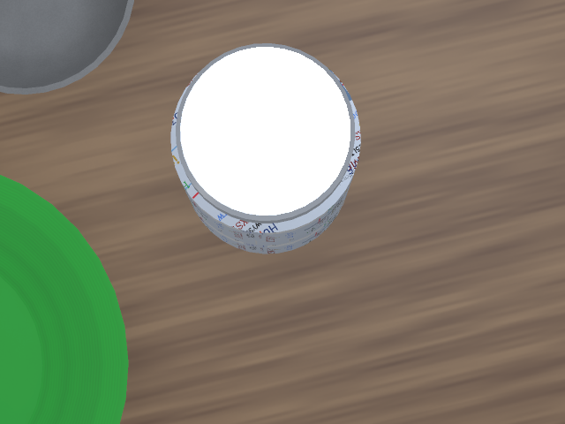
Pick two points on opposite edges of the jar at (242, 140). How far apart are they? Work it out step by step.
True size ≈ 7.9 cm
Edges: (173, 117), (352, 177)
Size in the image = √((352 − 173)² + (177 − 117)²) = 189 px
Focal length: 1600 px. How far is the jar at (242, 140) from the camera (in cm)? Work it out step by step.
Depth = focal length × true size ÷ size in the image = 1600 × 7.9 ÷ 189 = 66.9 cm
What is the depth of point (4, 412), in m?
0.772
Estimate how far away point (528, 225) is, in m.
0.786
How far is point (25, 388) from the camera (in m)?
0.773
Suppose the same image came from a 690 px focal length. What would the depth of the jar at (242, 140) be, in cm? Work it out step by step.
Depth = focal length × true size ÷ size in the image = 690 × 7.9 ÷ 189 = 28.8 cm
